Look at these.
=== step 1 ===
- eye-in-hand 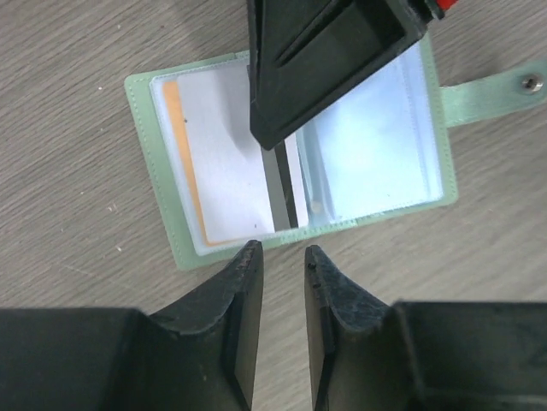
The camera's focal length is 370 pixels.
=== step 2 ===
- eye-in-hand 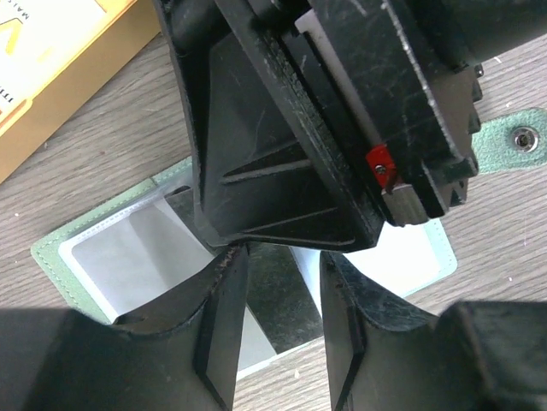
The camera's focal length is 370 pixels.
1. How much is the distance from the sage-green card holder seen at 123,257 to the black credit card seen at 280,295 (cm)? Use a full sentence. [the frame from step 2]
Measured point to point, the sage-green card holder seen at 123,257 and the black credit card seen at 280,295 are 7 cm apart.
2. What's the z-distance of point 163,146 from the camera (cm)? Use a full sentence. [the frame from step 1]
From the look of it, point 163,146 is 20 cm from the camera.
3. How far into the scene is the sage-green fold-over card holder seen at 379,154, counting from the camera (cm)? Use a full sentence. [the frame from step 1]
The sage-green fold-over card holder seen at 379,154 appears at a camera distance of 20 cm.
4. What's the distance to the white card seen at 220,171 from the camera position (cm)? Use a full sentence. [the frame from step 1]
Looking through the camera, the white card seen at 220,171 is about 20 cm away.
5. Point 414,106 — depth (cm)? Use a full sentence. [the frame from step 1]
Point 414,106 lies at roughly 20 cm from the camera.
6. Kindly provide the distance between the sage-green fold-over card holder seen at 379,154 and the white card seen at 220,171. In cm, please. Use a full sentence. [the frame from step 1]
The distance of the sage-green fold-over card holder seen at 379,154 from the white card seen at 220,171 is about 9 cm.
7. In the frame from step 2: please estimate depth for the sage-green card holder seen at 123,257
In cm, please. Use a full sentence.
The estimated depth of the sage-green card holder seen at 123,257 from the camera is 16 cm.
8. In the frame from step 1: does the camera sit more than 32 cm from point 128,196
No
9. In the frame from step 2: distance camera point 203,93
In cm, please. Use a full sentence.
From the look of it, point 203,93 is 10 cm from the camera.
